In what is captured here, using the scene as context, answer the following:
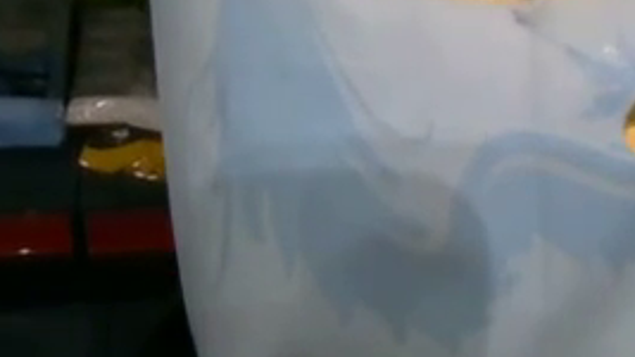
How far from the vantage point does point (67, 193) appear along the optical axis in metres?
0.733

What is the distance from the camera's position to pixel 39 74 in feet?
2.424

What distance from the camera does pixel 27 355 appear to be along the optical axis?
106.9 cm

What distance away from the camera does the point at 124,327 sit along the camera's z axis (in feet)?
3.576

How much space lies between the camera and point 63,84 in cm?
73.8

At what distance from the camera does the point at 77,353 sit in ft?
3.526
